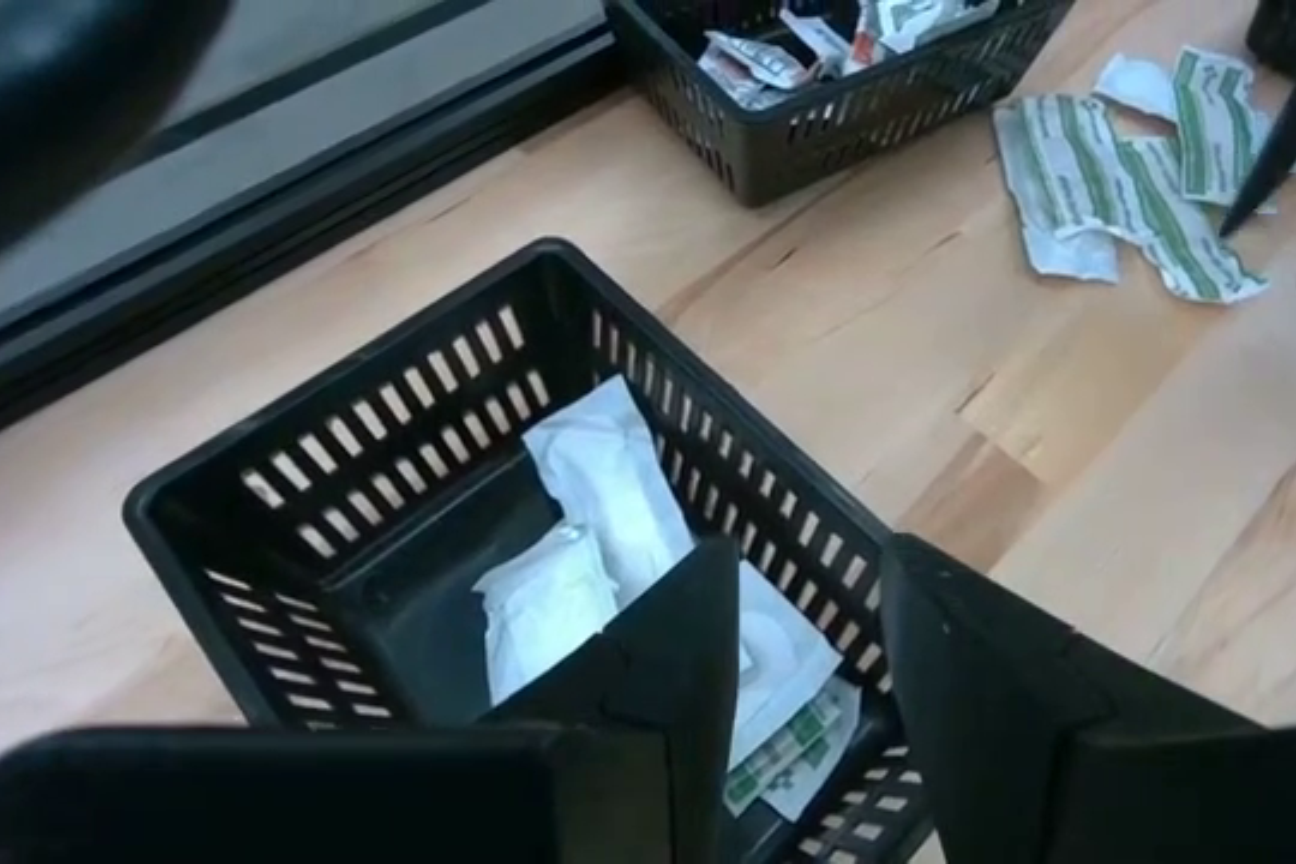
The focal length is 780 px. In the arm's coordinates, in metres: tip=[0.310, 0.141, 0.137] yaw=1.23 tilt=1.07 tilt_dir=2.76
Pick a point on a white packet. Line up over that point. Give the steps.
White packet: pixel (550, 598)
Spot straight below the gripper: (756, 785)
Offset right in the picture: about -0.050 m
Offset up in the picture: about 0.034 m
Picture right, in the arm's axes = (cos(yaw), sin(yaw)) = (cos(1.23), sin(1.23)) = (0.334, 0.942)
Picture up, in the arm's axes = (-sin(yaw), cos(yaw)) = (-0.942, 0.334)
Move = offset right * picture right + offset up * picture up = -0.050 * (0.334, 0.942) + 0.034 * (-0.942, 0.334) = (-0.049, -0.036) m
New position = tip + move = (0.310, 0.141) + (-0.049, -0.036) = (0.261, 0.105) m
Length of the move = sqrt((-0.049)^2 + (-0.036)^2) = 0.061 m
Lined up before moving (within 0.02 m)? 0.061 >= 0.02, so no
